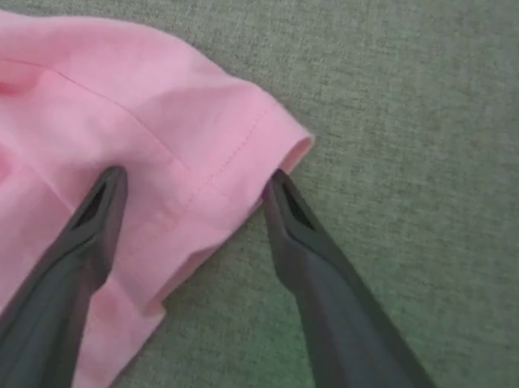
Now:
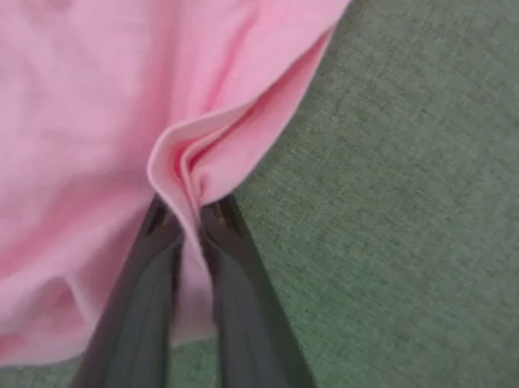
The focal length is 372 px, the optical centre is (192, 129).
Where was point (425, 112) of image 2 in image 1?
[195, 6]
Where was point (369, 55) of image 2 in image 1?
out of view
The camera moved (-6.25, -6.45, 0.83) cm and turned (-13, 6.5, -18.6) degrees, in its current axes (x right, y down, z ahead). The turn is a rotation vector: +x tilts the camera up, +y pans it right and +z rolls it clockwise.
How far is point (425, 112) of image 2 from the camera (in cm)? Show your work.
Match in image 1: (195, 6)
Lens distortion: small
Without the rotation = (195, 6) rotated by (13, -6.5, 18.6) degrees = (209, -94)
Shift in x = 209 - 425 = -216 px
Pixels from centre = 209 - 192 = 17 px
Depth = (focal length * move right - pixels from centre * move ahead) / shift = (372 * (-6.25) - 17 * 0.83) / (-216) = (-2325 - 14.11) / (-216) = -2339.11 / (-216) = 10.8 cm
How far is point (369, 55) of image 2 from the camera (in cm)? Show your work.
Match in image 1: out of view, so can't triangulate
Estimated depth ≈ 10.6 cm
